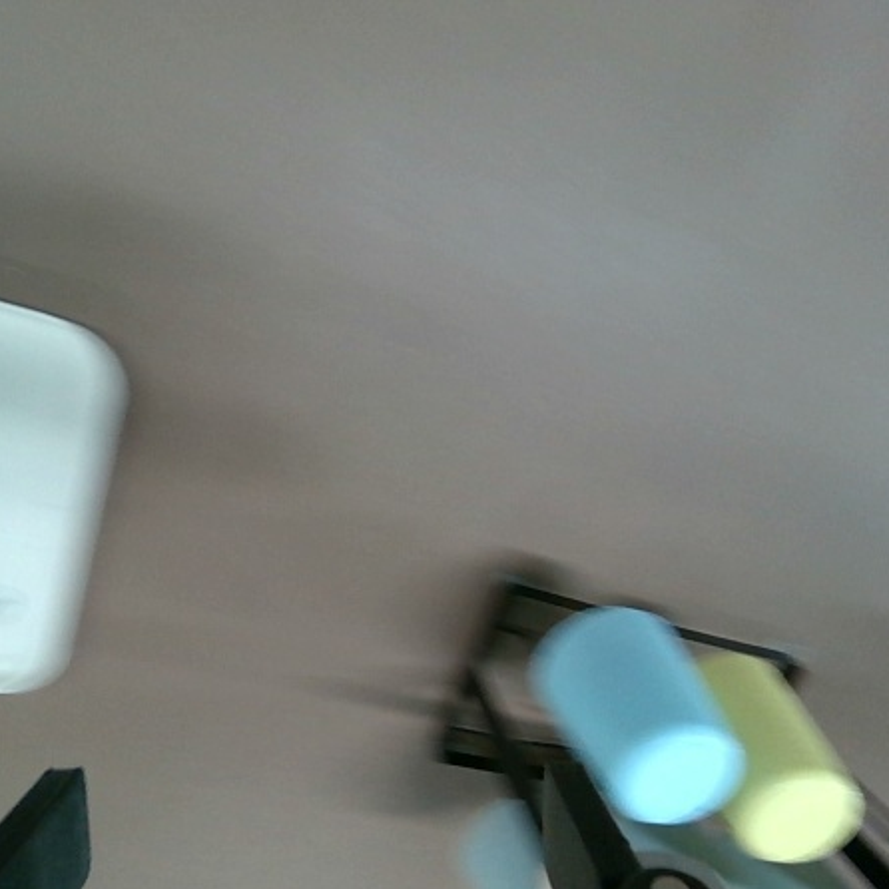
[request] How much is the width of the light blue cup at (622, 688)? No need to be exact. Don't use digits.
[reply] seven centimetres
[request] how long is the light blue cup at (622, 688) actually, not in the image
No need to be exact. Don't use digits.
[reply] eleven centimetres
[request] Along the viewing direction, how far away is the light blue cup at (622, 688)? No need to be exact. Don't use digits.
[reply] thirty-six centimetres
